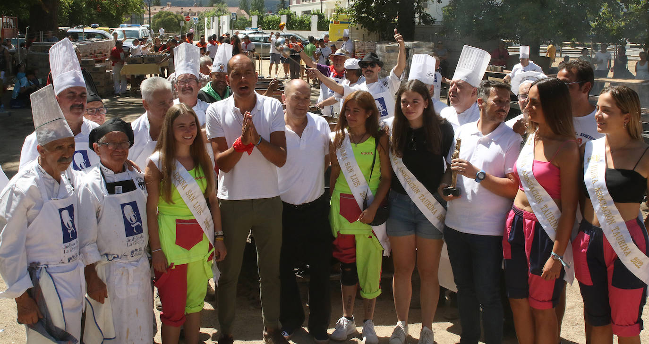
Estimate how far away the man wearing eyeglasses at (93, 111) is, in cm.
428.9
